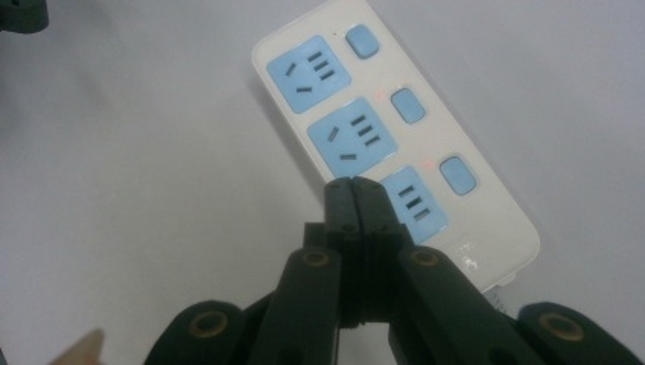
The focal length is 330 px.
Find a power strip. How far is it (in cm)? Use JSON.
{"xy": [378, 130], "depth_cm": 16.3}
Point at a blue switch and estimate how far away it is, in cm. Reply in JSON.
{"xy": [406, 102], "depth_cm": 16.5}
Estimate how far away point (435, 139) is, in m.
0.16
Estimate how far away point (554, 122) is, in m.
0.19
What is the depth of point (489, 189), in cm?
15.6
